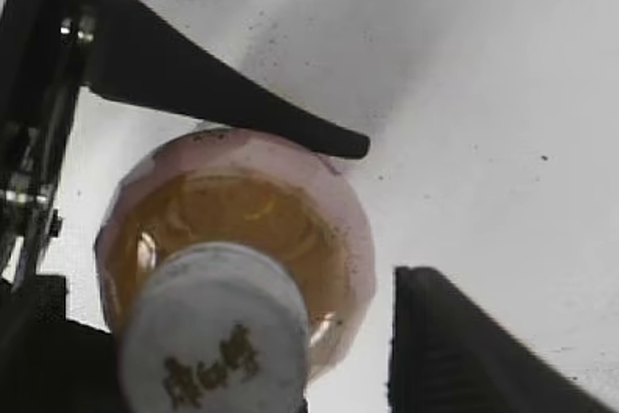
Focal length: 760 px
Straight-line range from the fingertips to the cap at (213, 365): 1.1 cm.
